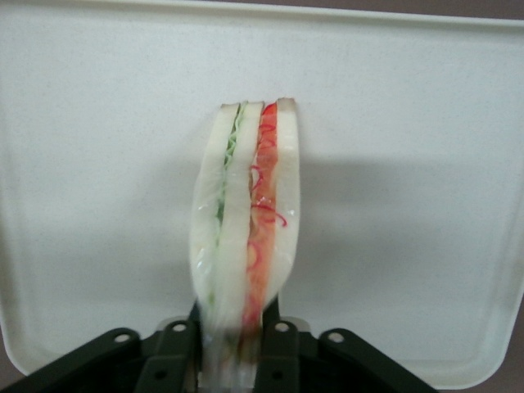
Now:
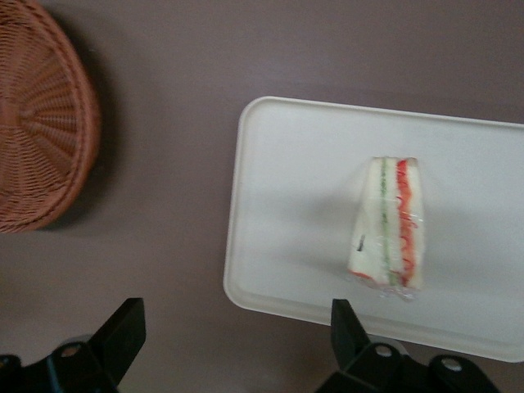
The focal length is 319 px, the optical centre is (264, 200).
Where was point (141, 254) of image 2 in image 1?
out of view
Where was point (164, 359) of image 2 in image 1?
out of view
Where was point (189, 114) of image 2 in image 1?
out of view
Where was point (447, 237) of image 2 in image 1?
[360, 222]
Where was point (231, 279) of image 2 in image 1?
[24, 340]
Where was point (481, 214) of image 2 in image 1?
[406, 179]
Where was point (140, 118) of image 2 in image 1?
out of view
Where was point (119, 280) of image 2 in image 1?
out of view
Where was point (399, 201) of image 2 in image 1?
[256, 175]
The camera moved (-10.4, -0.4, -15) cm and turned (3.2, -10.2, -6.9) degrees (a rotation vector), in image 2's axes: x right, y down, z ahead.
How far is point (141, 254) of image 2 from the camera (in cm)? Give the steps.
In image 1: out of view, so can't triangulate
Depth by eye ~ 42.5 cm
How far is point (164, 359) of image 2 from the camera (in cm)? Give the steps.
In image 1: out of view, so can't triangulate
Depth by eye ~ 45.4 cm
